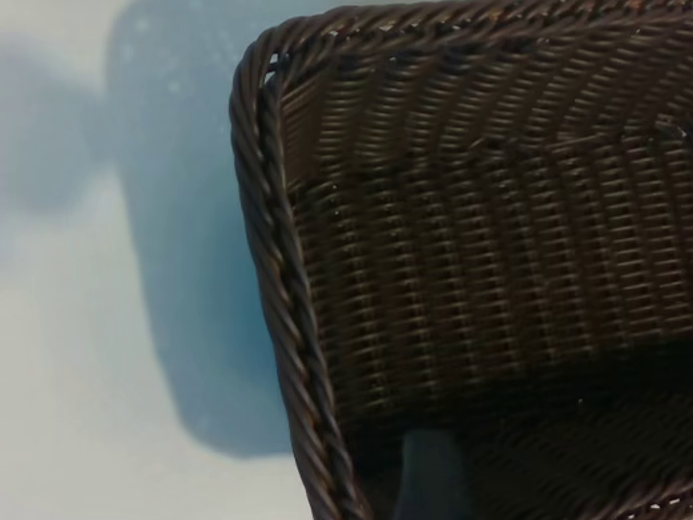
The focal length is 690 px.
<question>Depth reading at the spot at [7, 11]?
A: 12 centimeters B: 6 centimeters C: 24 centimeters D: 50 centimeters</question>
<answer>C</answer>
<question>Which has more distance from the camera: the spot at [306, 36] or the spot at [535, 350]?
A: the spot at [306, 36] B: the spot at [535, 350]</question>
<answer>B</answer>
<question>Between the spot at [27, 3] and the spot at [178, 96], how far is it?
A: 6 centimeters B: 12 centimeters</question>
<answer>A</answer>
